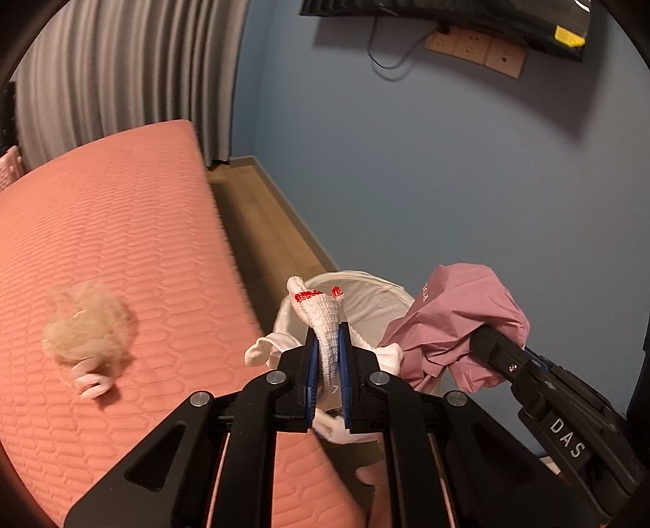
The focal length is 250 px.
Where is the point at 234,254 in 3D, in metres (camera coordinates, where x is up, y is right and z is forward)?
(0.050, -0.428, 1.051)

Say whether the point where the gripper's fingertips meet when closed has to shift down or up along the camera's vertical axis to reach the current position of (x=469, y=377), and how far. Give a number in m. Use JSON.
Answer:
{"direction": "down", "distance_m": 0.035}

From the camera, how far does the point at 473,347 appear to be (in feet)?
0.40

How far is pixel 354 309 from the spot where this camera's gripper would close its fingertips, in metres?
0.33

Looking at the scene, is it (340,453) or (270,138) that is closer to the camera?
(340,453)

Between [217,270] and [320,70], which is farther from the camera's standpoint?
[320,70]

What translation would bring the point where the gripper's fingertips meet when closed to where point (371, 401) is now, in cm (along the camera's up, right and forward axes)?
(-0.7, 1.3, -6.2)

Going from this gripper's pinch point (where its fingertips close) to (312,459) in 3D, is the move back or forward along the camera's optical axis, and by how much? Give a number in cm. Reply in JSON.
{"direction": "forward", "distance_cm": 9.3}

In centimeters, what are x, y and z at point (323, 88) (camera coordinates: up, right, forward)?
(67.9, -2.9, 78.5)

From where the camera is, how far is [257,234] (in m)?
1.16

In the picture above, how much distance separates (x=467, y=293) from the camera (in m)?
0.13

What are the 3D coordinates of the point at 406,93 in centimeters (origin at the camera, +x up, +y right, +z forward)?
(45.5, 19.9, 52.5)

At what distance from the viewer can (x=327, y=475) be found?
214 millimetres

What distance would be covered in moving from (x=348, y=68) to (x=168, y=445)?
3.080 ft

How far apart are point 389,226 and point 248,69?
1.32 m

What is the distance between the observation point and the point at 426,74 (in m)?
0.45

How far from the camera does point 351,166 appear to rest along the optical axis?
0.80 metres

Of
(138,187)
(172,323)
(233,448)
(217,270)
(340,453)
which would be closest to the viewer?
(233,448)

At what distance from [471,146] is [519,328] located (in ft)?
1.62

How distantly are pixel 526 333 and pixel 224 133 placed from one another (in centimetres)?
176.6

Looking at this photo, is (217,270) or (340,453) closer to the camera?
(217,270)

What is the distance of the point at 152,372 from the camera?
0.748ft

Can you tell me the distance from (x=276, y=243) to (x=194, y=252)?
78.0cm

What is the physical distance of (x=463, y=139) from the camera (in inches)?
17.82

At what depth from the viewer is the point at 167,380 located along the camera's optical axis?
0.754ft

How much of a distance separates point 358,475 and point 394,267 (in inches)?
23.84

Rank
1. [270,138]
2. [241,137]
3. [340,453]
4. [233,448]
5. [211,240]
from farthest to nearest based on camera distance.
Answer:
[241,137] > [270,138] > [340,453] > [211,240] > [233,448]
